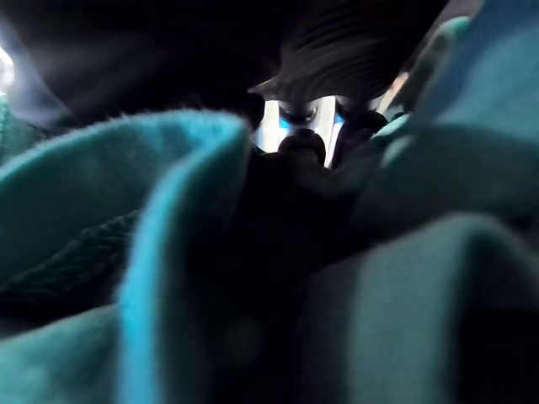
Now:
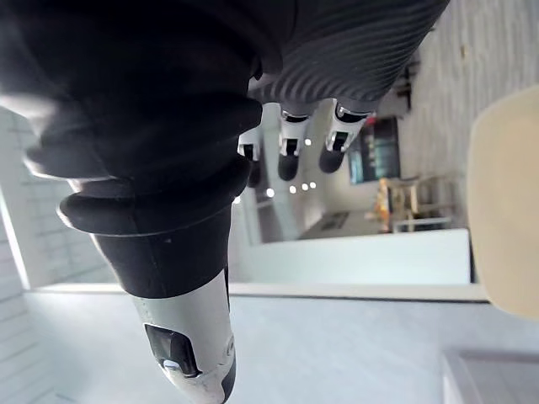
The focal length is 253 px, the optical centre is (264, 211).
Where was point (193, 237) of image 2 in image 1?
on the gripper
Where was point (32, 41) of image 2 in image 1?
on the gripper
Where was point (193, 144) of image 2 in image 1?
on the gripper
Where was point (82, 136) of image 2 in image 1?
on the gripper
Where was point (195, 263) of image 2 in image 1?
on the gripper
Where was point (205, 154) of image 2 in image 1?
on the gripper
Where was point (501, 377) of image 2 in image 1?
out of view
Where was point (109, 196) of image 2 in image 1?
on the gripper
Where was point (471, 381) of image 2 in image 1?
out of view
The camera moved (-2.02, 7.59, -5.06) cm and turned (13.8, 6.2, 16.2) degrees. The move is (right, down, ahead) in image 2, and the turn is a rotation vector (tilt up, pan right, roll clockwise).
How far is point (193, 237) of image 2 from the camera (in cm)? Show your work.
Match in image 1: it moves with the camera, so can't triangulate
Depth ≈ 6.2 cm
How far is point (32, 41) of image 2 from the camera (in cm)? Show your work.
Match in image 1: it moves with the camera, so can't triangulate
Depth ≈ 3.6 cm
